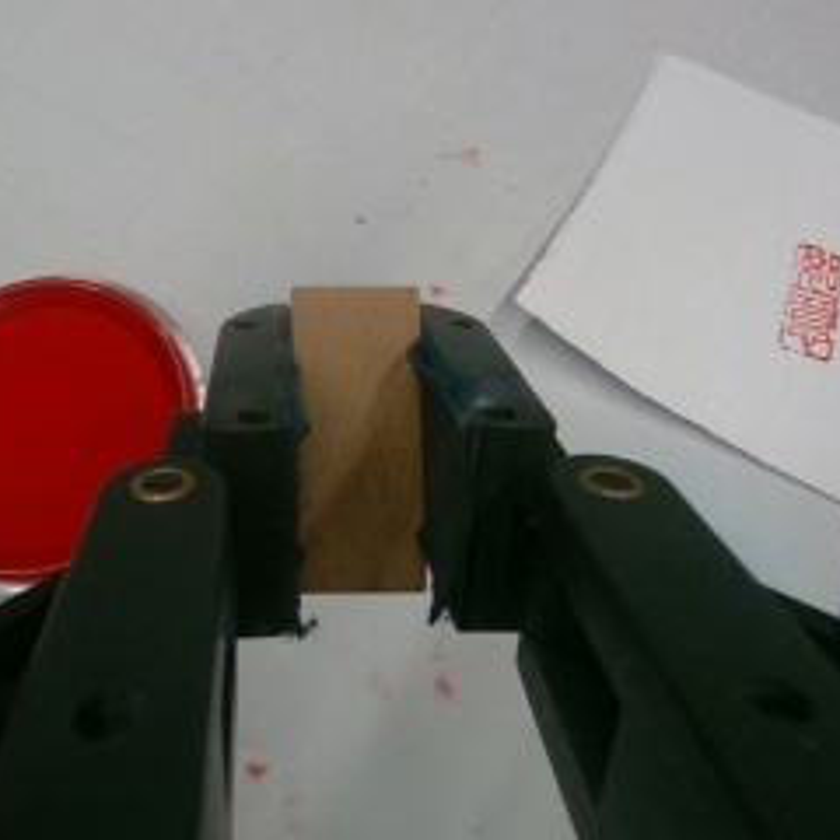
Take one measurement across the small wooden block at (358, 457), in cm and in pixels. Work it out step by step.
Actual span ≈ 4.1 cm
Edge pixels: (354, 287), (362, 588)
Apparent span = √((362 − 354)² + (588 − 287)²) = 301 px
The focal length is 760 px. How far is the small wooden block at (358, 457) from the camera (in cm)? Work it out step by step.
Distance from the camera = focal length × actual span / apparent span = 760 × 4.1 / 301 = 10.4 cm
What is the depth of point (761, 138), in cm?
21.0
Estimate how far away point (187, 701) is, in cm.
5.3
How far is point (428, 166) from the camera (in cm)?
21.4
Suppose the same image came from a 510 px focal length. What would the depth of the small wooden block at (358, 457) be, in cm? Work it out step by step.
Distance from the camera = focal length × actual span / apparent span = 510 × 4.1 / 301 = 6.9 cm
